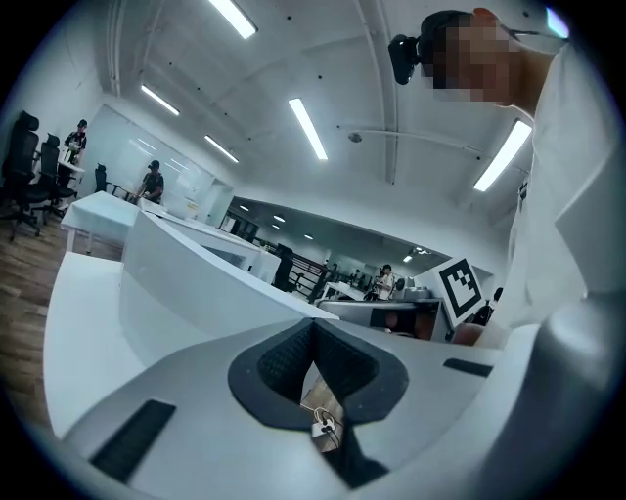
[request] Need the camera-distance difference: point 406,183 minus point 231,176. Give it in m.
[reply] -2.20
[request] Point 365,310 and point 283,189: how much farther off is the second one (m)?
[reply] 4.05
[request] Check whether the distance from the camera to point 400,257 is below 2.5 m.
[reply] no
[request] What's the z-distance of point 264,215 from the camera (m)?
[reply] 5.52
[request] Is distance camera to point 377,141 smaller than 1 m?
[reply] no
